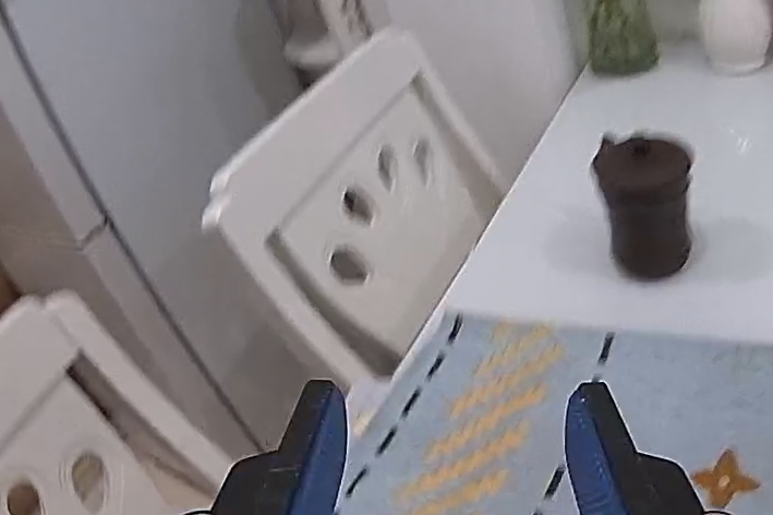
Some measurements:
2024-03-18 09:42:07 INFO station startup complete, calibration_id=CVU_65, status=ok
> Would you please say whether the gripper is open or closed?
The gripper is open, with a gap between its two fingers.
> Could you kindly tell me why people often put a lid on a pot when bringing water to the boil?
A lid traps heat and steam, so the water boils sooner and less energy is used.
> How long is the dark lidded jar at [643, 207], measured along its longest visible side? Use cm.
About 12 centimetres, I think.
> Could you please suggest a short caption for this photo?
Gripper approaching a table beside white chairs
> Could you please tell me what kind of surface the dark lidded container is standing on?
A white tabletop
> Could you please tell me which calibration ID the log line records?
The calibration ID recorded in the log line is CVU_65.
